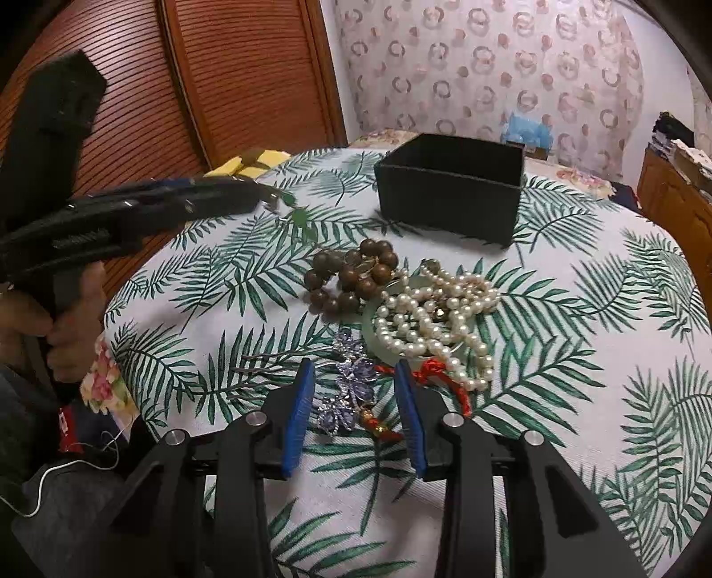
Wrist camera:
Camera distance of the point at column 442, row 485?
About 10.5 centimeters.
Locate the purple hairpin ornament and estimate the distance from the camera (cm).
column 349, row 391, 14.2 centimeters
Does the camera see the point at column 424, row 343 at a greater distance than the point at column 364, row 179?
No.
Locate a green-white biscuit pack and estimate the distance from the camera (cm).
There isn't a green-white biscuit pack in this view.
